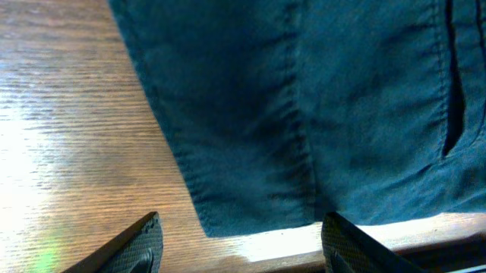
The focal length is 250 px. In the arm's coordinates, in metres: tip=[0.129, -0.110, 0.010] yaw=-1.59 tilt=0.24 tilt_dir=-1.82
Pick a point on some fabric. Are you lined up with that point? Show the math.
Fabric: pixel (316, 95)
Spot straight below the gripper: (231, 190)
Error right in the picture ≈ 0.034 m
Error up in the picture ≈ 0.043 m
Picture right, in the arm's axes = (cos(yaw), sin(yaw)) = (cos(-1.59), sin(-1.59)) = (-0.019, -1.000)
Picture up, in the arm's axes = (-sin(yaw), cos(yaw)) = (1.000, -0.019)
Move = error right × picture right + error up × picture up = 0.034 × (-0.019, -1.000) + 0.043 × (1.000, -0.019) = (0.042, -0.035) m
Target = tip + move = (0.129, -0.110) + (0.042, -0.035) = (0.171, -0.145) m
Length of the move = √(0.042² + (-0.035)²) = 0.055 m
Lined up (within 0.02 m)? 0.055 ≥ 0.02, so no
